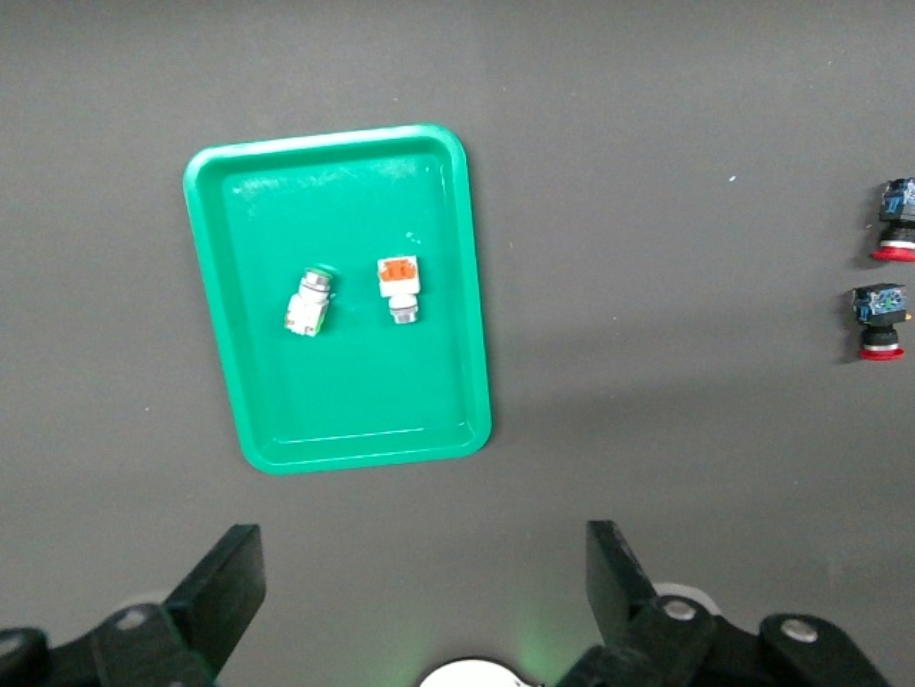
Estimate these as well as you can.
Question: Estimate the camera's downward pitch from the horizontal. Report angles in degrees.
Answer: about 75°

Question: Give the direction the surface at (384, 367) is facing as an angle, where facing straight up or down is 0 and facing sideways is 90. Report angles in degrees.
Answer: about 1°

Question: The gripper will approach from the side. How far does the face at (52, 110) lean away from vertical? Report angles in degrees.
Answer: about 90°

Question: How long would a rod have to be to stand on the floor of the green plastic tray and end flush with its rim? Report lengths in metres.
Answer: about 0.03 m

